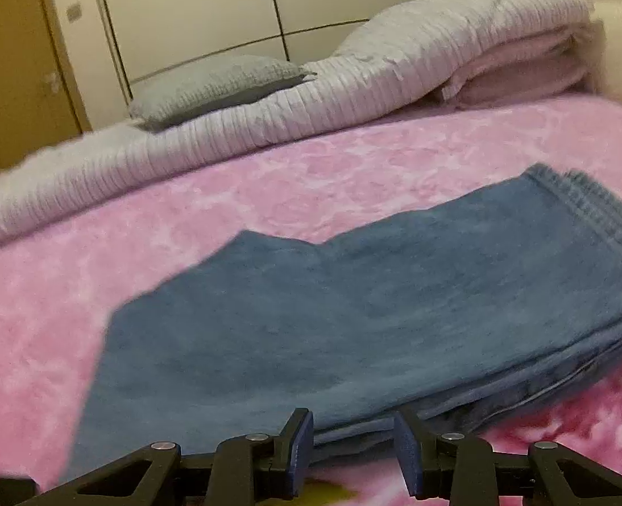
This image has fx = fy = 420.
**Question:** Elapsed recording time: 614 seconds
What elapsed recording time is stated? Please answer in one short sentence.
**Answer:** The stated elapsed recording time is 614 seconds.

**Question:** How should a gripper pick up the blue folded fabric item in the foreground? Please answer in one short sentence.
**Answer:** It should pinch the folded layers together at an edge and lift slowly so that the item does not unfold.

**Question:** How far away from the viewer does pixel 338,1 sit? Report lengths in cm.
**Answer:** About 192.4 cm.

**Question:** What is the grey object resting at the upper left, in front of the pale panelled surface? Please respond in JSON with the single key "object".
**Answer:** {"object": "pillow"}

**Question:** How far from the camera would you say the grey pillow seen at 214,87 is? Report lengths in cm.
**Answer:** About 87.6 cm.

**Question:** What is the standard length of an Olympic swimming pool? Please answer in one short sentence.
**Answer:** A standard Olympic swimming pool is 50 metres long.

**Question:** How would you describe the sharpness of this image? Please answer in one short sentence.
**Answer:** The image is rather soft, with little fine detail visible.

